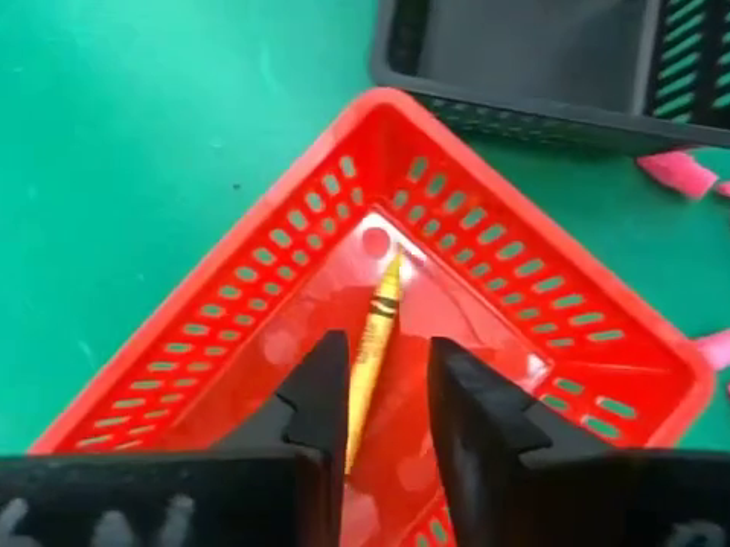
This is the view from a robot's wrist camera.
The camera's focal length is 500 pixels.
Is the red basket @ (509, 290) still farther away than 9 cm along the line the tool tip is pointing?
no

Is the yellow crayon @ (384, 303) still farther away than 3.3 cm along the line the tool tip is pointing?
yes

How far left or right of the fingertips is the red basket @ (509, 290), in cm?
4.2 cm to the right

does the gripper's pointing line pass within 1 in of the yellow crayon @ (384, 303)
yes

